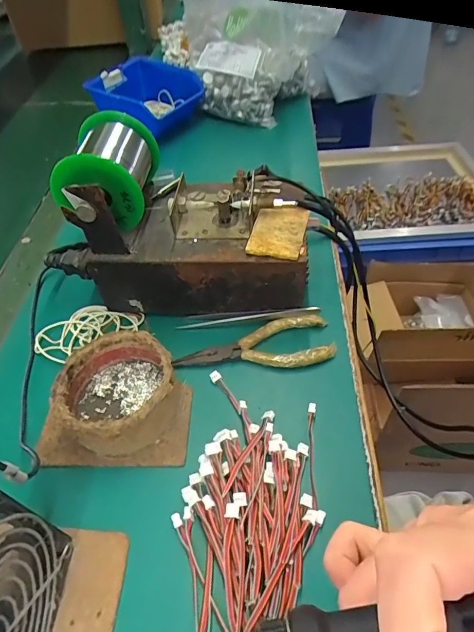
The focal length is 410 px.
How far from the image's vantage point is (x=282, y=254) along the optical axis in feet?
1.026

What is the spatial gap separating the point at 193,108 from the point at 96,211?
41.3 centimetres

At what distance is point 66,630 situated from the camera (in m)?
0.228

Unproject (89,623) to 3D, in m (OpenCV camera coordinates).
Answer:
(-0.083, 0.173, 0.230)

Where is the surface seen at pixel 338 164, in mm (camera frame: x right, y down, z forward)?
(303, -455, 1227)

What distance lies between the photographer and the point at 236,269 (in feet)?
1.058

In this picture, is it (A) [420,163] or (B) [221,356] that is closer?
(B) [221,356]

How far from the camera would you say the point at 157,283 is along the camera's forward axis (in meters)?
0.343

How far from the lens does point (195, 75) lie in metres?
0.592

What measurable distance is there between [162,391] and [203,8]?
0.650 m

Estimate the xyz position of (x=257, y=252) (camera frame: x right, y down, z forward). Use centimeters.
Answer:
(1.6, -4.9, 31.6)

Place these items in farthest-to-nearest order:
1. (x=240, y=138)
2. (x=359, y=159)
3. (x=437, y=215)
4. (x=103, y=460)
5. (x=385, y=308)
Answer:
1. (x=359, y=159)
2. (x=437, y=215)
3. (x=385, y=308)
4. (x=240, y=138)
5. (x=103, y=460)

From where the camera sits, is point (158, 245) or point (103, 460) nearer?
point (103, 460)

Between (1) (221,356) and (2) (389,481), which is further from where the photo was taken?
(2) (389,481)

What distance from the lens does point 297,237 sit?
1.051ft

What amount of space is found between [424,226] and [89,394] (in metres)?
0.937

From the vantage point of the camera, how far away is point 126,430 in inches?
10.51

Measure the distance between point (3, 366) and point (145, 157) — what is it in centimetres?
21.6

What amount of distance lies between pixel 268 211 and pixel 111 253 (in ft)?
0.435

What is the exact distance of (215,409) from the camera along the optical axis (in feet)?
1.032

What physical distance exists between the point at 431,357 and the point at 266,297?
1.936 feet

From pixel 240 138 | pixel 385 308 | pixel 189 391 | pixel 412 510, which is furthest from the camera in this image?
pixel 385 308

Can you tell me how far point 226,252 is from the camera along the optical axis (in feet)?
1.062
